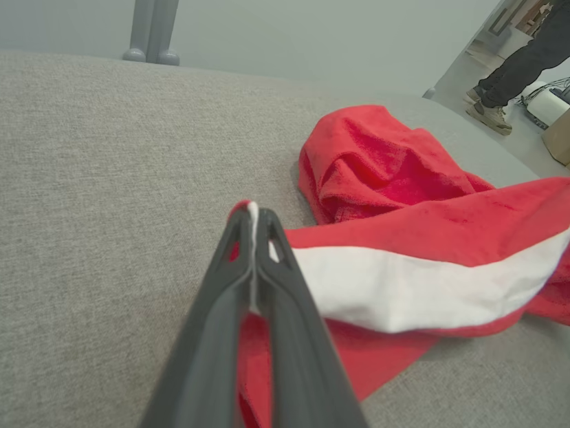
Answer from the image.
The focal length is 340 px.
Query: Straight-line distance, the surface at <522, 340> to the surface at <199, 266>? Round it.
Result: I get 22 centimeters.
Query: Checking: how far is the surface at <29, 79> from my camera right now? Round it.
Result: Roughly 20 centimeters.
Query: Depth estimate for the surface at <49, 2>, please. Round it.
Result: I'd estimate 41 centimeters.
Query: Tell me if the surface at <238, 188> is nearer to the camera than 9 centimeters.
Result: No.
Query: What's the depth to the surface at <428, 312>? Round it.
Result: I'd say 16 centimeters.
